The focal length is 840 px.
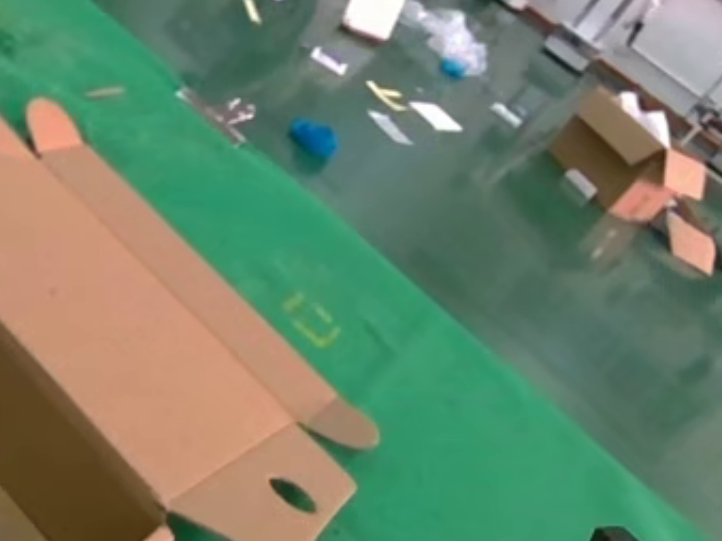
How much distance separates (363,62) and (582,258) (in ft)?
4.320

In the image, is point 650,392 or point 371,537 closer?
point 371,537

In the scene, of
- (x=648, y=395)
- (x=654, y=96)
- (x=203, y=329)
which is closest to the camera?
(x=203, y=329)

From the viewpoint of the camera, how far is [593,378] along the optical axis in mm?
2866

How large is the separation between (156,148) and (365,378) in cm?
22.8

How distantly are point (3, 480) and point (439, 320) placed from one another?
15.66 inches

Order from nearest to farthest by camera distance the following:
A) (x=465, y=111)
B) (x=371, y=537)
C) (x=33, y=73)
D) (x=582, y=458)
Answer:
(x=371, y=537), (x=33, y=73), (x=582, y=458), (x=465, y=111)

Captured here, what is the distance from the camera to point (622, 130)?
4.065m

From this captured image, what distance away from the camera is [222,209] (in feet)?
1.959

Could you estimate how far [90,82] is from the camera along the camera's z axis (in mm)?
621

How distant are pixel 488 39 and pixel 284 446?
233.02 inches

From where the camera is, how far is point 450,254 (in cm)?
287.4

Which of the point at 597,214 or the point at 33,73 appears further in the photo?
the point at 597,214

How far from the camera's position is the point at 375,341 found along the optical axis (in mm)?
592

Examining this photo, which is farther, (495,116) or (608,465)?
(495,116)

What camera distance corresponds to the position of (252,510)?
0.345 metres

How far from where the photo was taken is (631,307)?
363.0 centimetres

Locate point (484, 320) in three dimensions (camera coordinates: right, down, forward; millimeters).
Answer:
(368, 148, 2658)

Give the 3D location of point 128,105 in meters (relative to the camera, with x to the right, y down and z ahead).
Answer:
(-0.181, -0.128, 0.627)

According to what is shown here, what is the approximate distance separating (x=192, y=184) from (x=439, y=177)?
2819 mm

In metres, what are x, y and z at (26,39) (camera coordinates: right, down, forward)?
(-0.259, -0.179, 0.608)

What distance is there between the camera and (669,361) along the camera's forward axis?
3457 mm

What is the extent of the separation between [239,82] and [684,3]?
5.178 metres
